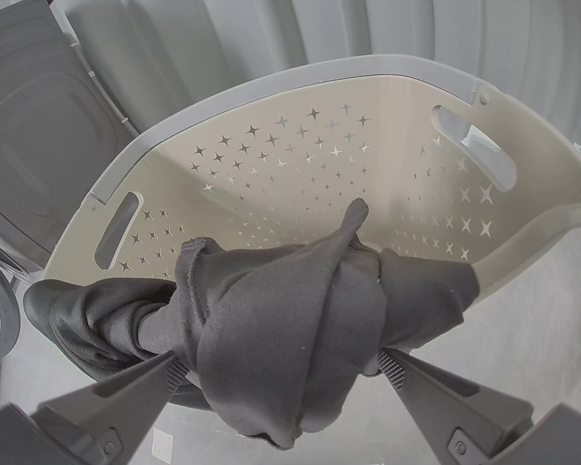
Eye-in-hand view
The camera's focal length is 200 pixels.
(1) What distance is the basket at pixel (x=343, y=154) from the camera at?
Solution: 27.4 cm
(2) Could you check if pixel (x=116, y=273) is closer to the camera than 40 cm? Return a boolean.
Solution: True
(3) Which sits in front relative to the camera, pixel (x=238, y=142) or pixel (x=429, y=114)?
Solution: Pixel (x=429, y=114)
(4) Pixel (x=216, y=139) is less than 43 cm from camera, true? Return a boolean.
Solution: True
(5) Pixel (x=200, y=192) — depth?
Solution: 29.9 cm
